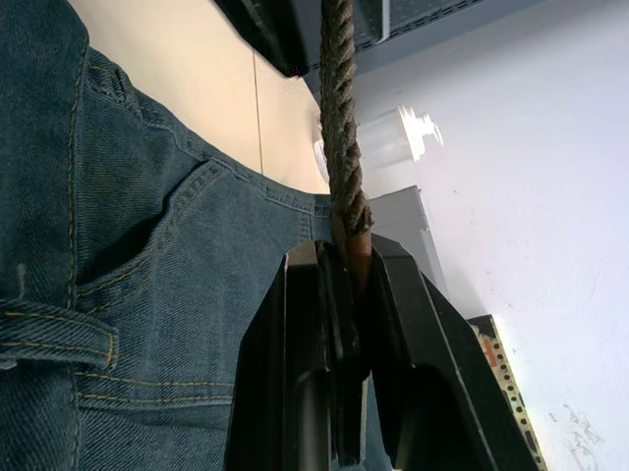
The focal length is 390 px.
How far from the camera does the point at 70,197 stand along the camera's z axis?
0.131 m

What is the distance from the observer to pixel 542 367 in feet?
1.811

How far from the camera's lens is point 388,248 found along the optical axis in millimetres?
76

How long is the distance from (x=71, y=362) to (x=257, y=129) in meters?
0.306

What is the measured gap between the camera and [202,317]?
19.7 centimetres

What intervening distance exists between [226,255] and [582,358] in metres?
0.553

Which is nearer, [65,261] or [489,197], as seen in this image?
[65,261]

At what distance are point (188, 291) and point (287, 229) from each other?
0.471ft

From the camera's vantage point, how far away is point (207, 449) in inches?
6.64

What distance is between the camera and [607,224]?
59.8cm

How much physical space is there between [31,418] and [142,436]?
0.052 metres

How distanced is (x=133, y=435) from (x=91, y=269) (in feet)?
0.203

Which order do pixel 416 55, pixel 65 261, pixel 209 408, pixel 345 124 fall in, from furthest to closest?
pixel 416 55 → pixel 209 408 → pixel 65 261 → pixel 345 124

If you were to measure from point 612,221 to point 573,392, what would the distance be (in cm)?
27.2

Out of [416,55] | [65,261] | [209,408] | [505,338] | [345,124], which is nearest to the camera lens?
[345,124]

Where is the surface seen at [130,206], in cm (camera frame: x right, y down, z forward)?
(-7.7, -1.1, 16.2)

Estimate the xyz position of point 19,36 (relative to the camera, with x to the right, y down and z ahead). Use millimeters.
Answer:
(-96, -64, 126)

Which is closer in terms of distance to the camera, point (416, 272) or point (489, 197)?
point (416, 272)

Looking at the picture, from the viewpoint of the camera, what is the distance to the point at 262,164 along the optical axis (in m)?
0.365

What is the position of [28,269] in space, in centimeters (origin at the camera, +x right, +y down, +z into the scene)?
(-8.1, 1.0, 10.9)

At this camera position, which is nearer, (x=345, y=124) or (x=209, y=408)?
(x=345, y=124)

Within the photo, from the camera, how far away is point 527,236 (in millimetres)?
632

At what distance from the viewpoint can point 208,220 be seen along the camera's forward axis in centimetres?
23.0
